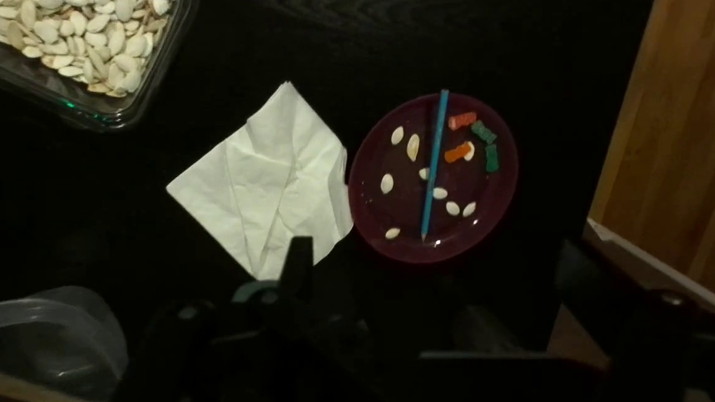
- Compare the depth of the purple plate at x=405, y=210 and pixel x=673, y=264. Which is farther?
- pixel x=673, y=264
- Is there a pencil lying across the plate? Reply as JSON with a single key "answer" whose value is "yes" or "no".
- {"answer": "yes"}
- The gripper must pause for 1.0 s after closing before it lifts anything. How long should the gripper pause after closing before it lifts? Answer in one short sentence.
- It should pause for 1.0 s.
- How far from the camera would you say pixel x=364, y=14 is?
- 41.9 cm
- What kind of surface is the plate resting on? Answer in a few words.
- A dark, nearly black tabletop
- distance the purple plate at x=405, y=210 and pixel x=484, y=117
- 12.8 cm
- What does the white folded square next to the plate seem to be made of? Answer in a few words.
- Thin paper, like a napkin
- Which has the larger depth value, pixel x=400, y=352 or pixel x=134, y=33?
- pixel x=400, y=352
